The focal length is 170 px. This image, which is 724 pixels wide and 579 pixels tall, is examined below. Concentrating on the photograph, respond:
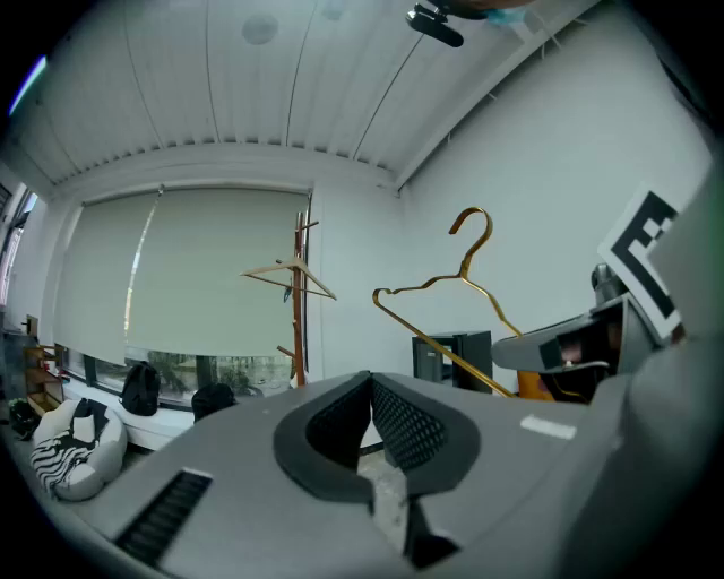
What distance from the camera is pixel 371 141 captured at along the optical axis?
4.639ft

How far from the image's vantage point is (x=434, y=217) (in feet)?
4.825

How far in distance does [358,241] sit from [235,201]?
127.4cm

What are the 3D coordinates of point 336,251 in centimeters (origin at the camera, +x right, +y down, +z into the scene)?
(-23.0, -31.5, 142.3)

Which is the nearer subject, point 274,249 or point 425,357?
point 425,357

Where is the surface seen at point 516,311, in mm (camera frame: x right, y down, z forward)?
(952, 144, 849)

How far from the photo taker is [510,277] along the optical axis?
2.930 ft

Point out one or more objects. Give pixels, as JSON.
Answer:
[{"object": "coat stand", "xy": [300, 317]}, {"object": "pale wooden hanger", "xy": [290, 276]}]

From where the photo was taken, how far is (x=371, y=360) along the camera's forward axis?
1335 millimetres

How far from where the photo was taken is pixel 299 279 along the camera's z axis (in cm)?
73.3

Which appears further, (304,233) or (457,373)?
(304,233)

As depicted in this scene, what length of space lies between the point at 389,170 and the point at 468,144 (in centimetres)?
96.8

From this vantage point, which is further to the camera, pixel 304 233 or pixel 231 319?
pixel 304 233

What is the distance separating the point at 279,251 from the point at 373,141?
4.722 ft

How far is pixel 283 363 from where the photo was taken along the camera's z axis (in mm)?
1341

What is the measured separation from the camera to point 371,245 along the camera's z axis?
5.165 ft

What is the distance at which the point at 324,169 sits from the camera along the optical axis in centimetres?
151.3

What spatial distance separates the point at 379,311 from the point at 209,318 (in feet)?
4.634
